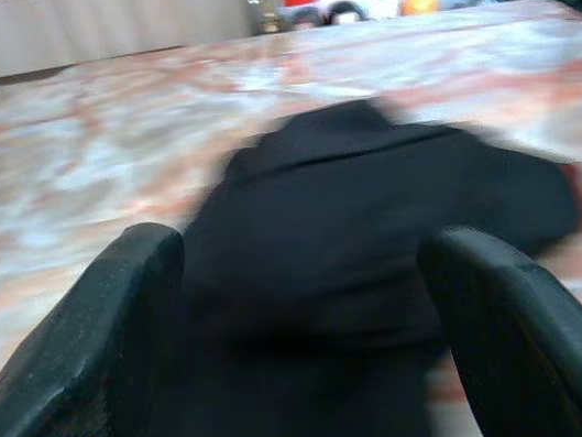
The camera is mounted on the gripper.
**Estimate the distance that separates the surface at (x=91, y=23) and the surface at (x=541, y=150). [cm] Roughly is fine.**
89 cm

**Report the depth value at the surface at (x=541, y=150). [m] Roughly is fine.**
0.29 m

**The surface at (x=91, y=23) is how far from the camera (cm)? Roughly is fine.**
88 cm

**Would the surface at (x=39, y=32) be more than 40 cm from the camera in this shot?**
yes

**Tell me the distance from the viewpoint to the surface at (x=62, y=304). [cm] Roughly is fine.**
7 cm

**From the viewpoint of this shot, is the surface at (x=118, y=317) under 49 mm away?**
no

